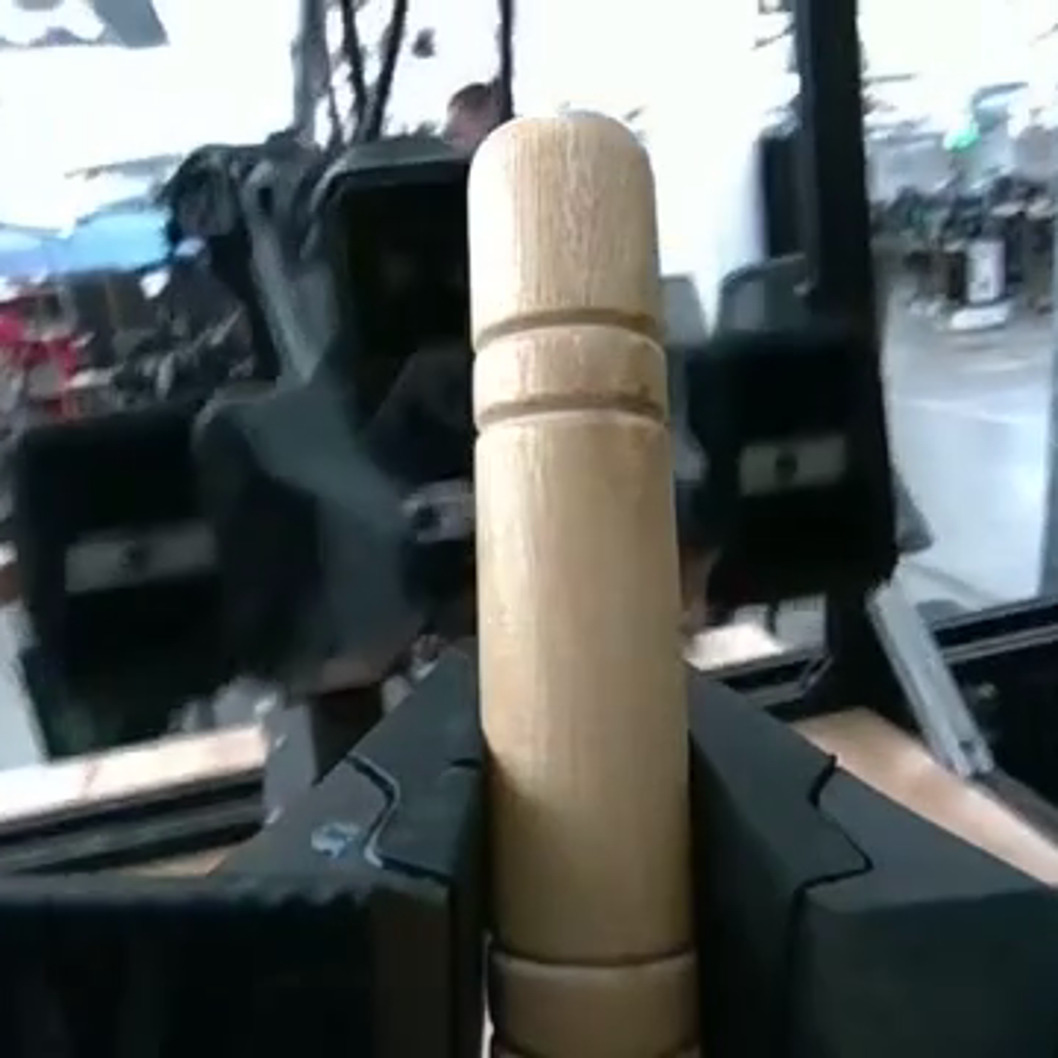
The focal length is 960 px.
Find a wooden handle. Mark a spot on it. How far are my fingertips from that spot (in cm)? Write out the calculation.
Where the fingertips would meet: pixel (559, 704), depth ≈ 11.0 cm
Wooden handle: pixel (577, 568), depth ≈ 8.1 cm
Ahead = object depth - fingertip depth = 8.1 - 11.0 = -2.9 cm
Right of the fingertips ≈ -0.1 cm
Down from the fingertips ≈ -1.6 cm
Total distance = √(ahead² + right² + down²) = √((-2.9)² + (-0.1)² + (-1.6)²) = 3.3 cm
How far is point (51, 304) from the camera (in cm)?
478.5
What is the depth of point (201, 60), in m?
4.59
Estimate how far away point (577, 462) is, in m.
0.08
